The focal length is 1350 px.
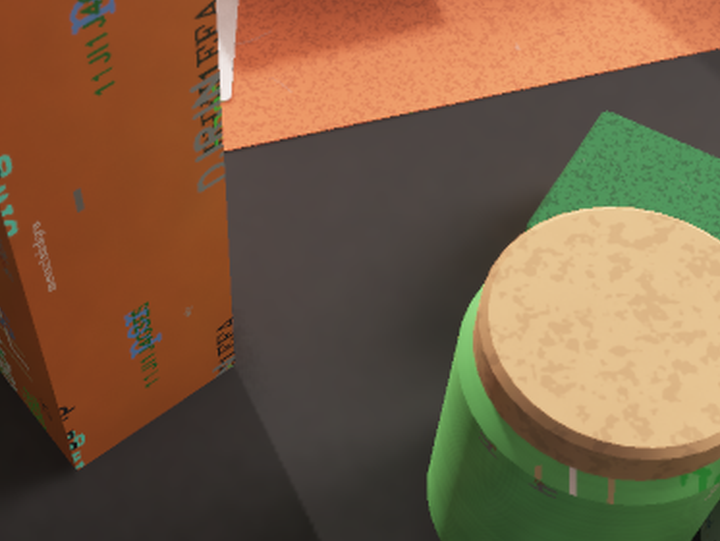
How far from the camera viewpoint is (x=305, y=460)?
416mm

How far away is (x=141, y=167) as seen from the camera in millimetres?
322

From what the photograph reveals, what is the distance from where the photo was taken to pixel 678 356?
0.32 meters

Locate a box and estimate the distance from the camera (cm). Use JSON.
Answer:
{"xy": [20, 103], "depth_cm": 27.6}

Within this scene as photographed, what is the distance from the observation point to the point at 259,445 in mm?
418

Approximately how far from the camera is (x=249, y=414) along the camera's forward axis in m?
0.42

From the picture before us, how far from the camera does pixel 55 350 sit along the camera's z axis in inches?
13.85

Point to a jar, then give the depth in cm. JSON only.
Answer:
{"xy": [599, 408], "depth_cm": 31.4}

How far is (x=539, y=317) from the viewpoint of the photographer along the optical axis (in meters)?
0.33
